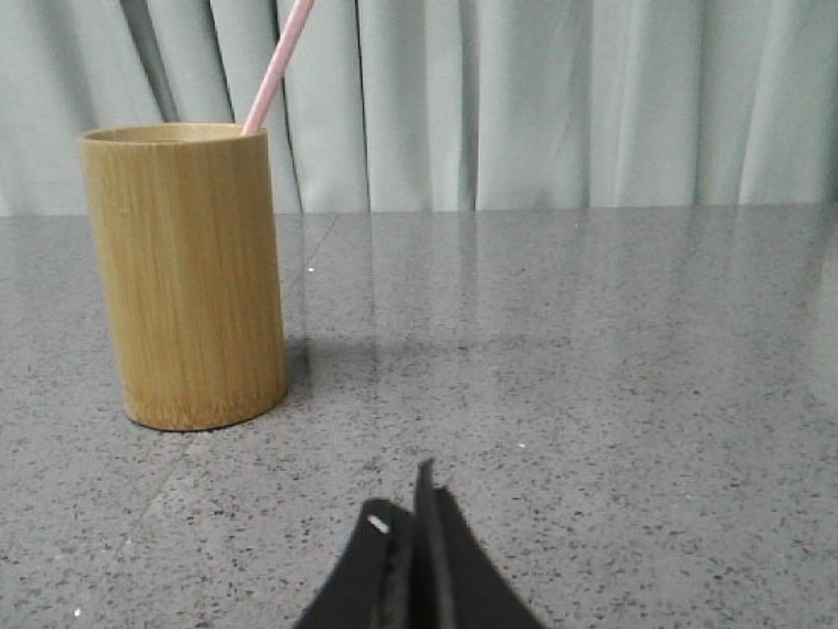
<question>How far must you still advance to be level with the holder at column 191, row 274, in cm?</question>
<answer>Looks like 21.3 centimeters.</answer>
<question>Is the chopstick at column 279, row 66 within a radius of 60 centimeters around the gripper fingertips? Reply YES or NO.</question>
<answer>YES.</answer>
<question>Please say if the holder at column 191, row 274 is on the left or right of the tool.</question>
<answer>Left, I think.</answer>
